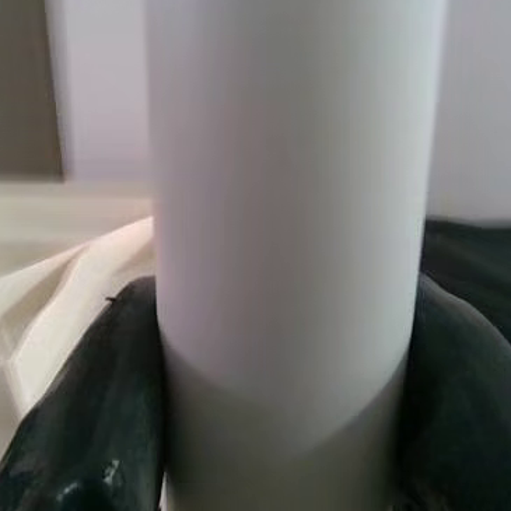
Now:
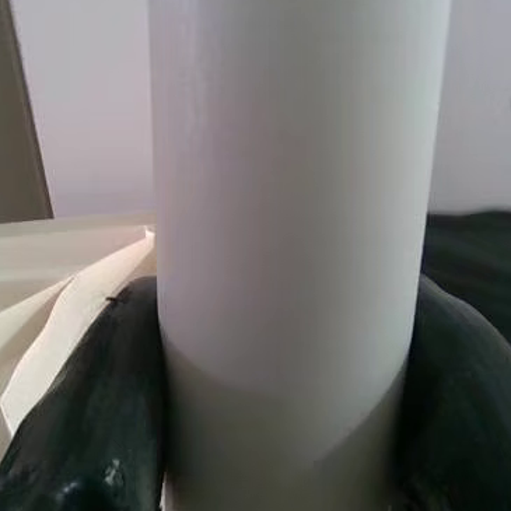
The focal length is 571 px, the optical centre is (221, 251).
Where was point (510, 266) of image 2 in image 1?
out of view
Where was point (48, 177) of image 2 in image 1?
[64, 139]
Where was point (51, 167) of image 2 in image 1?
[68, 130]
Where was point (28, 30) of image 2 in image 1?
out of view
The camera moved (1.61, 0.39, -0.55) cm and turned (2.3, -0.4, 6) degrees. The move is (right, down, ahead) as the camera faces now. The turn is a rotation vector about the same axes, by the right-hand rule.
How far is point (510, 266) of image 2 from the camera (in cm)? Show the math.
Same point in image 1: out of view, so can't triangulate
Depth ≈ 48.6 cm
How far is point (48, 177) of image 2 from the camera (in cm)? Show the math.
Same point in image 1: (64, 139)
Lens distortion: small
Corrected for the turn = (64, 139) rotated by (-2.3, 0.4, -6) degrees = (60, 179)
Disparity in x = 60 − 48 = 12 px
Pixels from centre = 60 − 221 = -161 px
Depth = (focal length × move right − pixels from centre × move ahead) ÷ disparity = (571 × 1.61 − (-161) × (-0.55)) ÷ 12 = (919.31 − 88.55) ÷ 12 = 830.76 ÷ 12 = 69.2 cm
